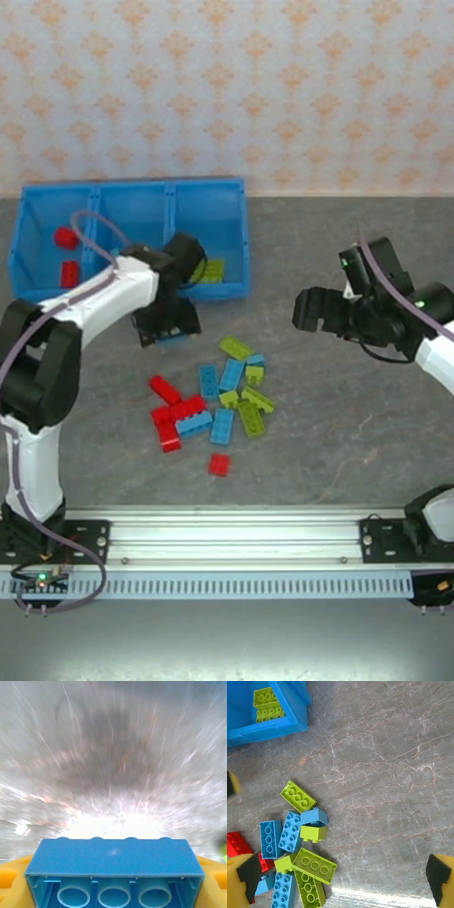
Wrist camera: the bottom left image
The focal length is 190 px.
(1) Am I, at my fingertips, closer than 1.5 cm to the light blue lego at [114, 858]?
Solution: No.
